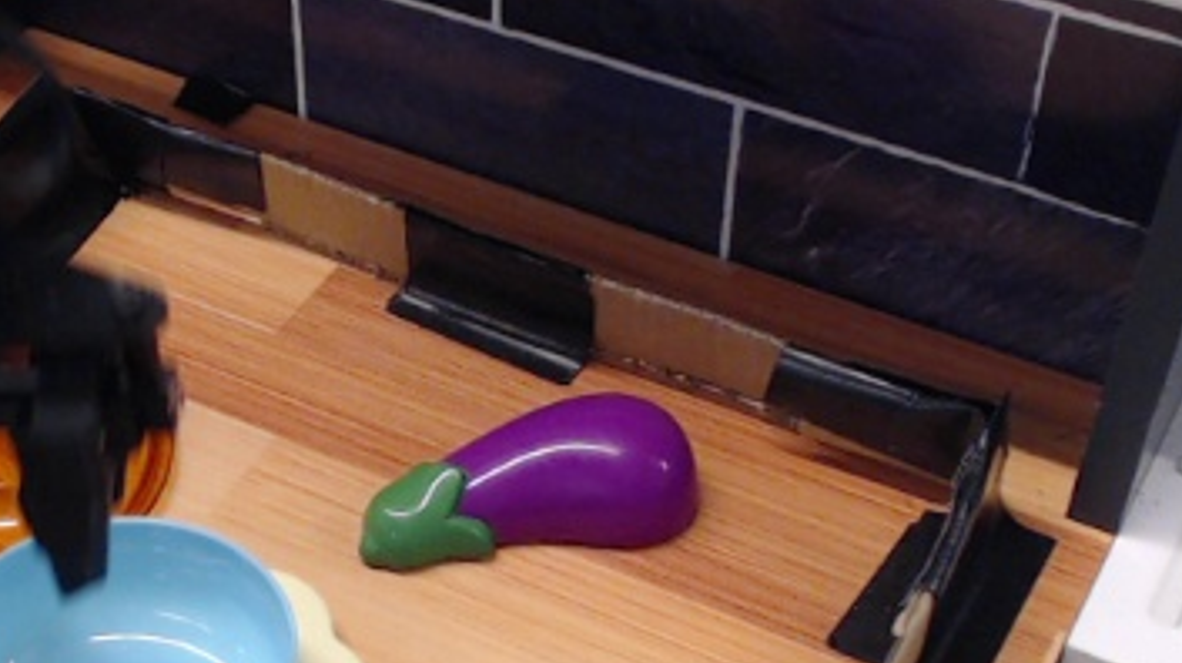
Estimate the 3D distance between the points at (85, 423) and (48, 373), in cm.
1.1
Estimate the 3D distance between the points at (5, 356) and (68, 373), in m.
0.013
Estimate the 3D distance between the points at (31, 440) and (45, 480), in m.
0.010
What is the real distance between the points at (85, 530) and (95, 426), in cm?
2.8
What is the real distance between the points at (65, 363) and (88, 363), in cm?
0.4
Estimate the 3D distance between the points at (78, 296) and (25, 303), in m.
0.009
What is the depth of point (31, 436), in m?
0.350
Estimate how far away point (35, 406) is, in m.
0.355
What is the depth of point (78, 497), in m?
0.361
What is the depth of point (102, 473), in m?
0.356
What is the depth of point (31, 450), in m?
0.351
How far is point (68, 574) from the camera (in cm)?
38.1
